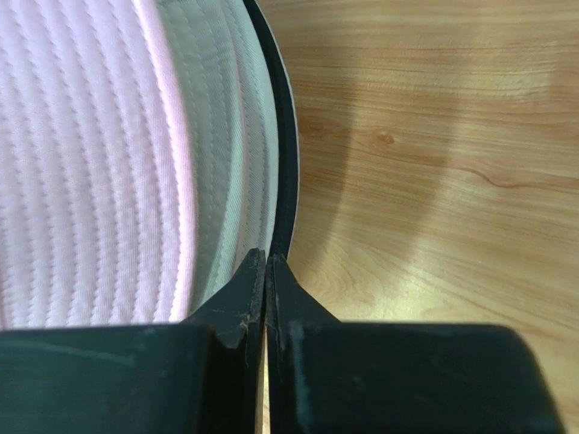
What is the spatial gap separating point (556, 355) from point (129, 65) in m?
0.21

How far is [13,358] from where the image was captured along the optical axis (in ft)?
0.10

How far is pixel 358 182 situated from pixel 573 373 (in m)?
0.13

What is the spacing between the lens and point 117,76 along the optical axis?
129 millimetres

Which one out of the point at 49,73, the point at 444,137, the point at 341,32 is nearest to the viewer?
the point at 49,73

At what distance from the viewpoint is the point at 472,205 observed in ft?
0.63

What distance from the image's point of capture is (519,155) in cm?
18.0

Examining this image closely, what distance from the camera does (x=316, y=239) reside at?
243mm

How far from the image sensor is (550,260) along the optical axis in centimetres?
17.5

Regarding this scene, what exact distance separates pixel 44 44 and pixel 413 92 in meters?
0.17

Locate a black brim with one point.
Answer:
(289,154)

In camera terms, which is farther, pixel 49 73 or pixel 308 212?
pixel 308 212

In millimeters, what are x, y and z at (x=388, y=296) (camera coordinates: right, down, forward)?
(55, 44, 218)

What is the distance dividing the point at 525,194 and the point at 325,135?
110 millimetres

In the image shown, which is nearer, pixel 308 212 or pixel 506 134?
pixel 506 134

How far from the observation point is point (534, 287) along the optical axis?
17.9 centimetres

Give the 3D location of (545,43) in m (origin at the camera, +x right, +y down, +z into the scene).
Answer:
(0.111, -0.075, 0.173)

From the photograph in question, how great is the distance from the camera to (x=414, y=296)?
210 millimetres
